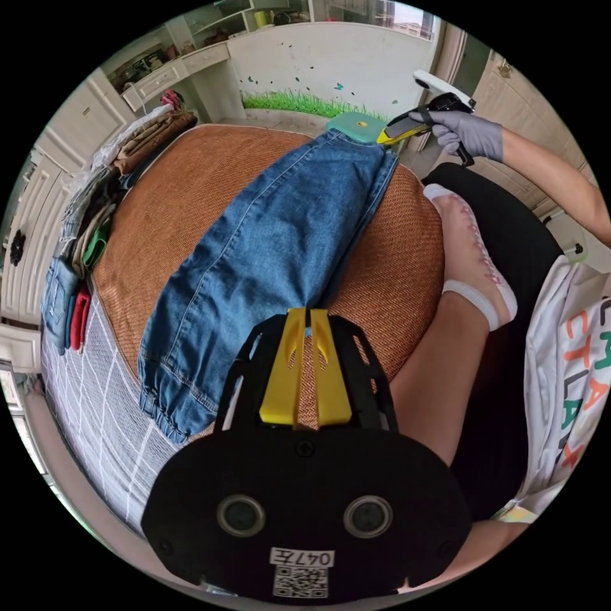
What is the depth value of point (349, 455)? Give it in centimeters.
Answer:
4 cm.
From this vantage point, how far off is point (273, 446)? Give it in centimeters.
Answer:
5 cm.
